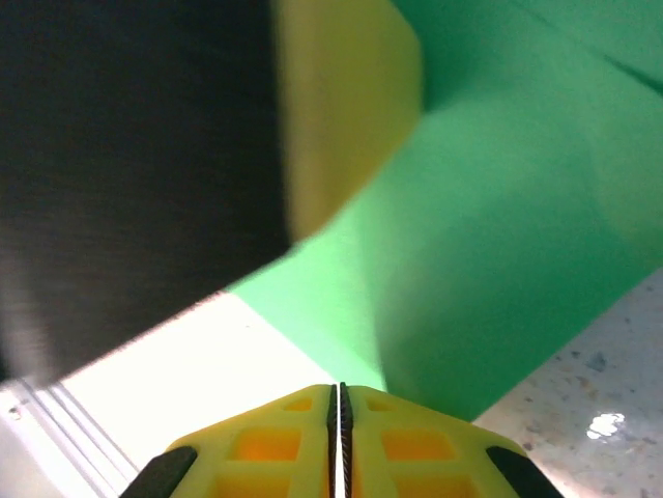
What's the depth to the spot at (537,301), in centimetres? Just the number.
7.5
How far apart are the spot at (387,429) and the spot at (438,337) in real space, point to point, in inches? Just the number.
1.1
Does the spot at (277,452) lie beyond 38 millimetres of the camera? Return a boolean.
True
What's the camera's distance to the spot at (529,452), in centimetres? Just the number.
8.6
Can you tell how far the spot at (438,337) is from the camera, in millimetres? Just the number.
89
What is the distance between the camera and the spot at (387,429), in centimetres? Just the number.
6.9
